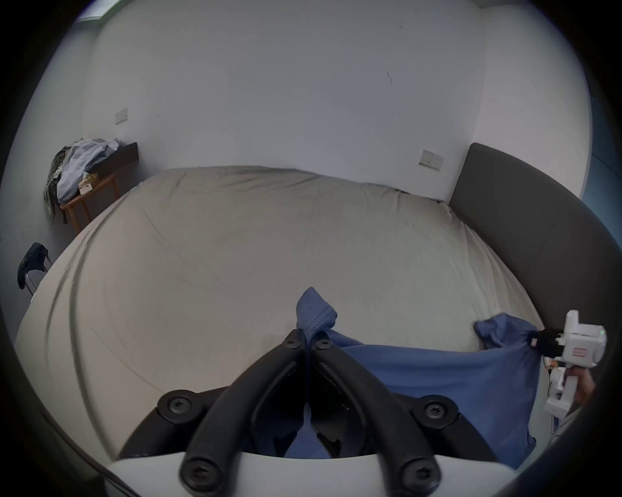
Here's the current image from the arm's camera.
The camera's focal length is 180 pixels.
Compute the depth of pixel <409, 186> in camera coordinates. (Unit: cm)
103.7 centimeters
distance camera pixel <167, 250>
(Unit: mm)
389 millimeters
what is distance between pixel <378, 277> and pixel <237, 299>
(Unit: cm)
32.0 centimeters
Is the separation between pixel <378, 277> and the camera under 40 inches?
Yes
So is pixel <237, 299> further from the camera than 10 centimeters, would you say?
Yes
